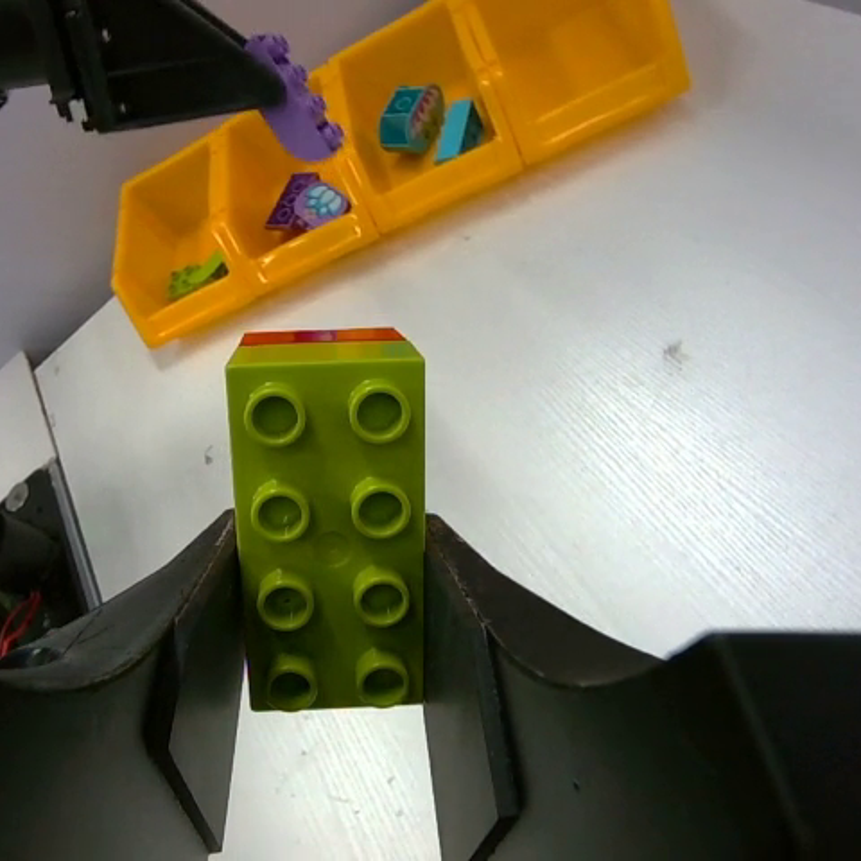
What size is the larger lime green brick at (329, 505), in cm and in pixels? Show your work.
Physical span ≈ 6.3 cm
Edge pixels: (323, 345), (338, 705)
Span in pixels = √((338 - 323)² + (705 - 345)²) = 360 px
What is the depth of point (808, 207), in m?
0.428
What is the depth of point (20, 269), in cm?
74.3
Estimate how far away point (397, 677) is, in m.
0.125
